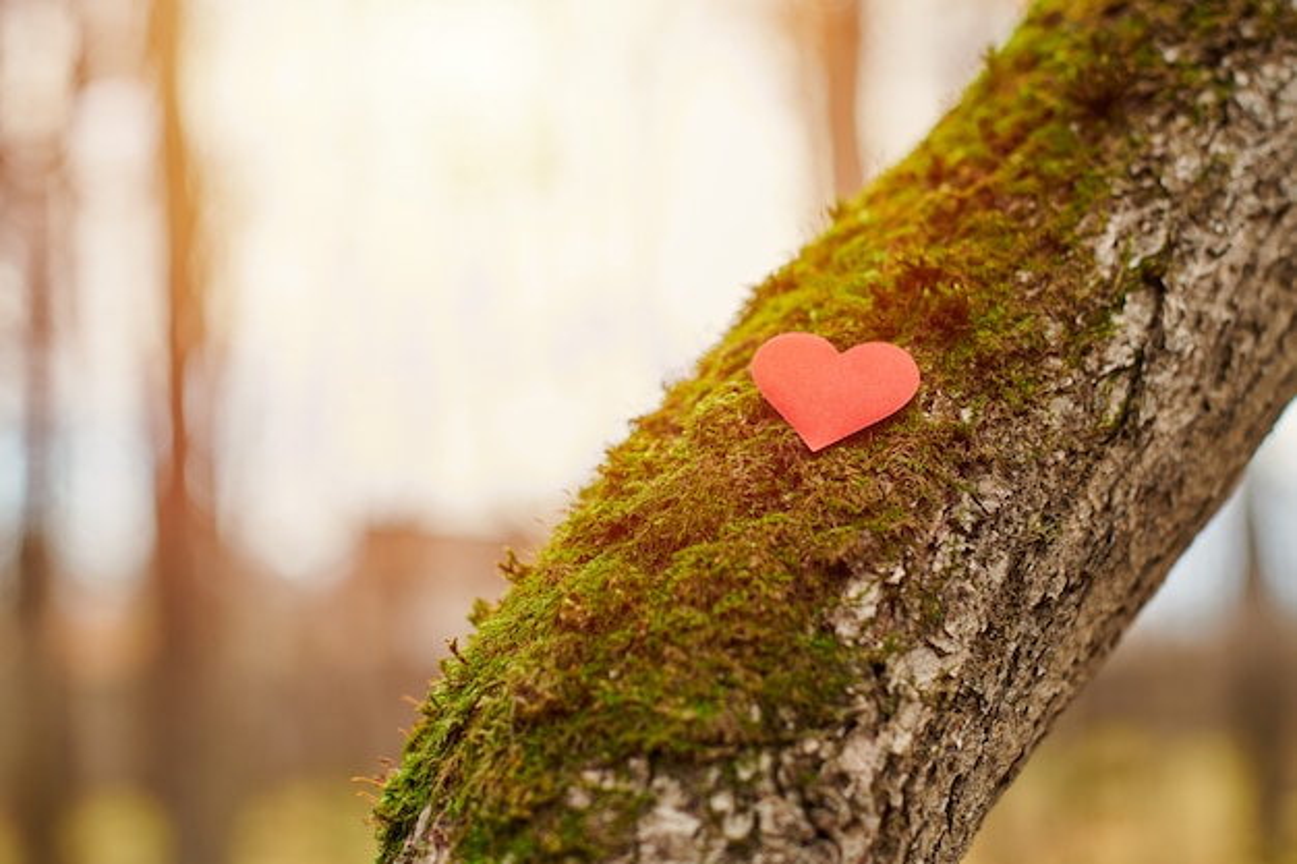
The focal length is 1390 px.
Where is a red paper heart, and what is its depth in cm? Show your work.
Position in the image: (833, 384)
Edges: (753, 378), (916, 390)
Span in the image = √((916 − 753)² + (390 − 378)²) = 163 px
True span ≈ 4.0 cm
Depth = focal length × true span / span in the image = 1390 × 4.0 / 163 = 34.1 cm
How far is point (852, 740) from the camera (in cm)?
29.2
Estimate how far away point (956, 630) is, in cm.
31.2
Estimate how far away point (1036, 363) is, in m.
0.344
